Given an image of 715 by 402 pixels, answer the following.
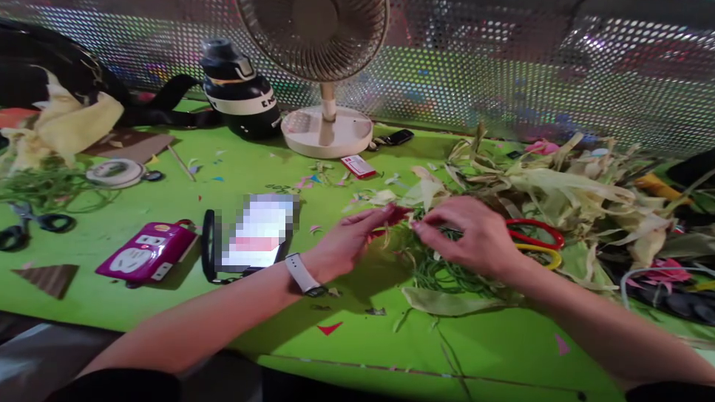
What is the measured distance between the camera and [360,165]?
0.458 meters

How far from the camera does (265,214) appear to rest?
0.363m

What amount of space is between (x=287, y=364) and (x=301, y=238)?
7.89 inches

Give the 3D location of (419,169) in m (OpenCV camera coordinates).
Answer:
(0.118, -0.076, 0.444)

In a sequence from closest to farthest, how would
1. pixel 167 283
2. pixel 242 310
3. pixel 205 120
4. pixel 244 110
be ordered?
1. pixel 242 310
2. pixel 167 283
3. pixel 244 110
4. pixel 205 120

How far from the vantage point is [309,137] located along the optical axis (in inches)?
19.26

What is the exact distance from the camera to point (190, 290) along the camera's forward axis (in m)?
0.293

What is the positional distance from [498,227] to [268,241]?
309mm

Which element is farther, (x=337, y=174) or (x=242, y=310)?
(x=337, y=174)

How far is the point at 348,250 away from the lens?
0.838 ft

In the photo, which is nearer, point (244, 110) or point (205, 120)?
point (244, 110)

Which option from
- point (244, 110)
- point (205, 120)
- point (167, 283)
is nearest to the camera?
point (167, 283)

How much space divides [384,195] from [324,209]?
11.1cm

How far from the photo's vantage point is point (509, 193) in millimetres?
413

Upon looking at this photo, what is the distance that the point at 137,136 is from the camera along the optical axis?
1.669 ft

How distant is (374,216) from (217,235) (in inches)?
9.66

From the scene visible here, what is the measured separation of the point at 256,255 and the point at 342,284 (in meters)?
0.135

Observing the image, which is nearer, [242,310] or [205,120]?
[242,310]

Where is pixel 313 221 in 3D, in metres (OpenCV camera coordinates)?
(-0.070, 0.044, 0.376)

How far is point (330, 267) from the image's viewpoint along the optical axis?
0.248 m

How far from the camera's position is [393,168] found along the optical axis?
0.477 meters

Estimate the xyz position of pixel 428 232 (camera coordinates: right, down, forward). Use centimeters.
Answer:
(7.4, 4.4, 23.4)

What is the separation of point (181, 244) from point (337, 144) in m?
0.340
